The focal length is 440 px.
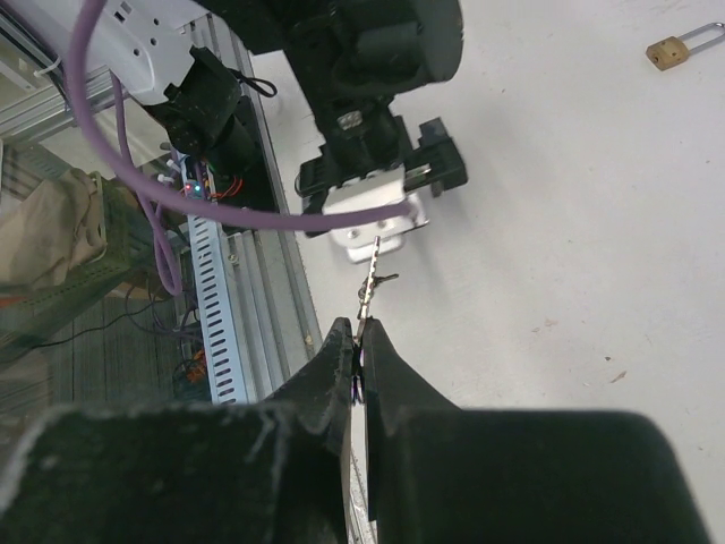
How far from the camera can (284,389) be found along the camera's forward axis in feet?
0.290

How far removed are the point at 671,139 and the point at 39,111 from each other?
0.877 m

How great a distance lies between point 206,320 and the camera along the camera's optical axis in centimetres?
48.4

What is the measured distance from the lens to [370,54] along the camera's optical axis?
0.855ft

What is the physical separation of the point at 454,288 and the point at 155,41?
0.347 metres

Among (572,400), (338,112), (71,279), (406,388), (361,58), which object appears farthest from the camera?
(71,279)

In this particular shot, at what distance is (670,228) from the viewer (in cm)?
39.0

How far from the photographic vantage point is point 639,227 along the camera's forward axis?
0.397 metres

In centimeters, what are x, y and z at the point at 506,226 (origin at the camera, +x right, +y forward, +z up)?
(13.9, 43.0, 4.8)

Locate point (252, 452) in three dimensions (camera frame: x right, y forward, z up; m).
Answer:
(-0.008, 0.032, -0.013)

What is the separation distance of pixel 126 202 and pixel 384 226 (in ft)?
2.790

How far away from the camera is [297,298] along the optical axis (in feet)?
1.519

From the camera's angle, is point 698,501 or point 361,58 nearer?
point 361,58

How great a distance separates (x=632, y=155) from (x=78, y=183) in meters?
0.950

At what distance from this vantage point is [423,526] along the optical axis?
30mm

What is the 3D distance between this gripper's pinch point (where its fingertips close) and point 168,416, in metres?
0.116

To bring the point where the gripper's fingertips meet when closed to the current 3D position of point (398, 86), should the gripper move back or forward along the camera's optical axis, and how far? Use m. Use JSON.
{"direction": "forward", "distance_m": 0.125}

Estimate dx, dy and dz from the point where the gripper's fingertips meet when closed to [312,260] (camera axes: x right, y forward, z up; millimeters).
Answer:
(-54, 323, 34)

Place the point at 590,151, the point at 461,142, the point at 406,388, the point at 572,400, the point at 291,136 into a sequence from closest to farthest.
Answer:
the point at 406,388 < the point at 572,400 < the point at 590,151 < the point at 461,142 < the point at 291,136

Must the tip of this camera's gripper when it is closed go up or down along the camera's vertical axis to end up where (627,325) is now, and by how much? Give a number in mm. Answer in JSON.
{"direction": "down", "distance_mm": 25}

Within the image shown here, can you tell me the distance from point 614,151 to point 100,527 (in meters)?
0.499

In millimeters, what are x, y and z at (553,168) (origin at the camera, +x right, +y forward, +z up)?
(190, 440, 107)

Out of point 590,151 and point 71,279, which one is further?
point 71,279

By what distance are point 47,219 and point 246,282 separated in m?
0.618

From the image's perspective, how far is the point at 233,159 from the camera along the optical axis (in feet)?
1.667

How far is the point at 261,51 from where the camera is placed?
27.9cm

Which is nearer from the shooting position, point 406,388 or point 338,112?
point 406,388
